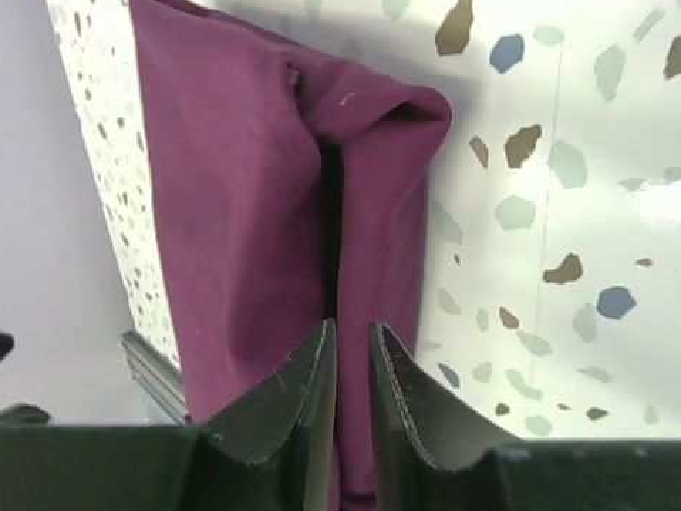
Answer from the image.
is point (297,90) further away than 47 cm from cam no
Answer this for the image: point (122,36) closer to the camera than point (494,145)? no
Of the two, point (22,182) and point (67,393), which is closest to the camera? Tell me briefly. Point (22,182) is nearer the lens.
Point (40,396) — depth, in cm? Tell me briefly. Estimated at 73.6 cm.
